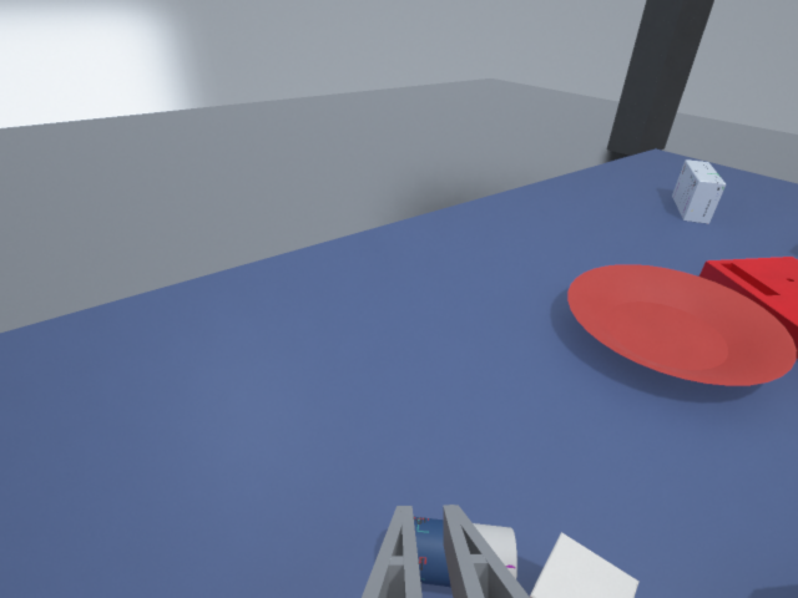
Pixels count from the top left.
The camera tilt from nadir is 56°.
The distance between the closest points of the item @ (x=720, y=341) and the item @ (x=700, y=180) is 0.187 metres.
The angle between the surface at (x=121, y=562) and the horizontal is 0°.
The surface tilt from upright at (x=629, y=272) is 61°.
